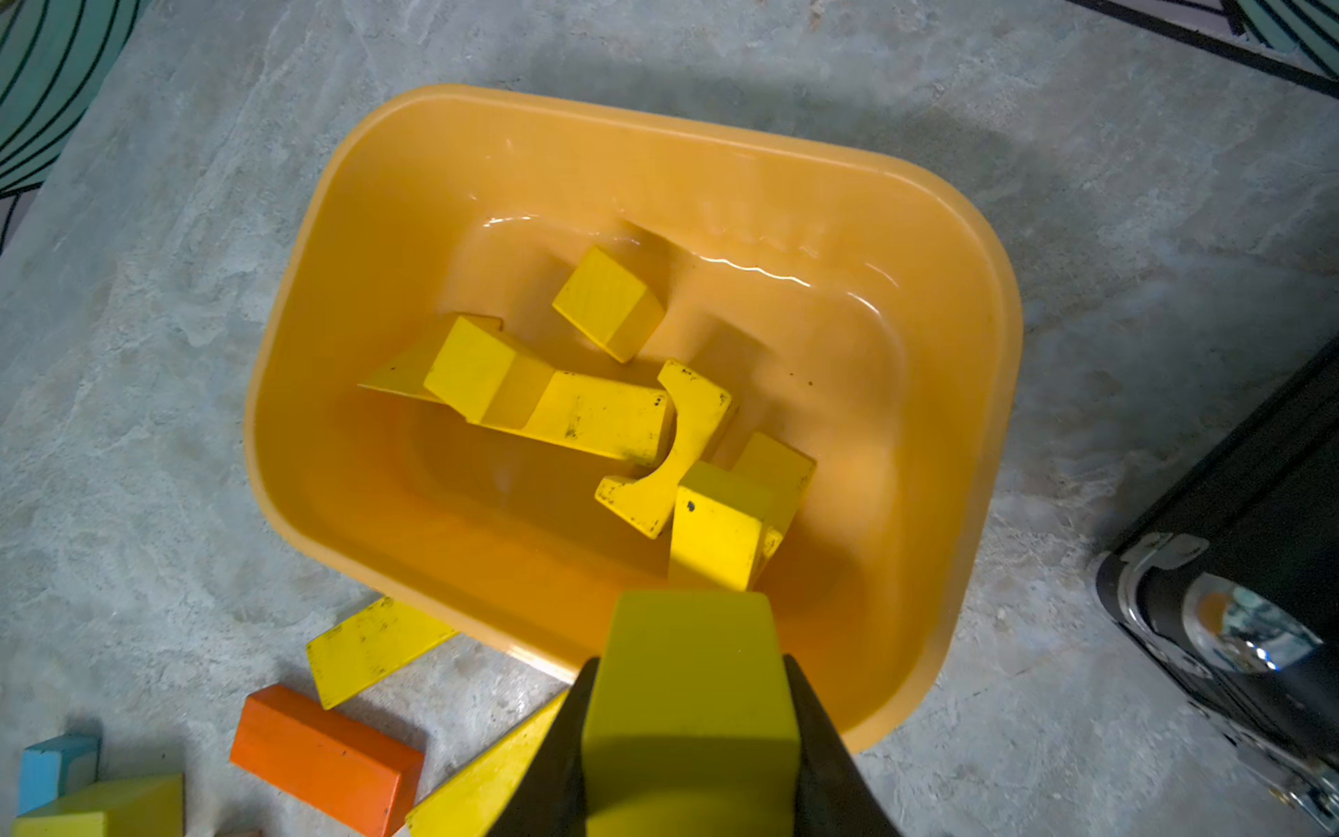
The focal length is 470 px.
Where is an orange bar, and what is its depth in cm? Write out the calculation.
Location: (328, 759)
Edges: (240, 720), (412, 803)
Size in pixels = √((412 - 240)² + (803 - 720)²) = 191 px
True size ≈ 8.9 cm
Depth = focal length × true size / size in pixels = 470 × 8.9 / 191 = 21.9 cm
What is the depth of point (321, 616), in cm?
22.5
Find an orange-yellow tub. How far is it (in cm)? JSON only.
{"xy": [830, 274], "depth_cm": 19.1}
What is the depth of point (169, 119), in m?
0.277
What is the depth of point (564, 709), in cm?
7.9
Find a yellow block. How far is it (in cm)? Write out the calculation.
Location: (388, 635)
Edges: (356, 614), (392, 673)
Size in pixels = √((392 - 356)² + (673 - 614)²) = 69 px
True size ≈ 3.0 cm
Depth = focal length × true size / size in pixels = 470 × 3.0 / 69 = 20.4 cm
